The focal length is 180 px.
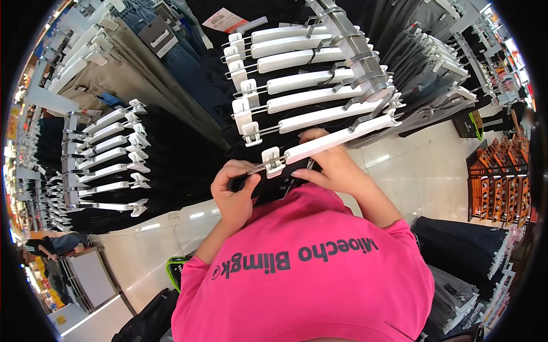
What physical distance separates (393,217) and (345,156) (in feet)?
0.591

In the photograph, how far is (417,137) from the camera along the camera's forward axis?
1.358m

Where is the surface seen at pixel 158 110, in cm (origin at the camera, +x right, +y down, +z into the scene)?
(-26.6, -13.1, 32.0)

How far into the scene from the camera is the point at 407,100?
0.491 m

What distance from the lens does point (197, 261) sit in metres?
0.299

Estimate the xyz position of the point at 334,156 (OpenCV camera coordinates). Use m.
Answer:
(0.093, -0.018, 0.265)

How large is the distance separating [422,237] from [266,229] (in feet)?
6.102

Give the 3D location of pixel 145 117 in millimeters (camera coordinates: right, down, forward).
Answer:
(-280, -110, 292)

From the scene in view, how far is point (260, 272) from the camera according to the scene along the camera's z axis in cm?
19.6

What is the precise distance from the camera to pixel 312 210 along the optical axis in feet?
1.122

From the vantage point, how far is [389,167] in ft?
4.664

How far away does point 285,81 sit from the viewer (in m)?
0.229

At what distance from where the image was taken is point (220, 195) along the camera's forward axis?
249mm

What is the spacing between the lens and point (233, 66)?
0.760 ft
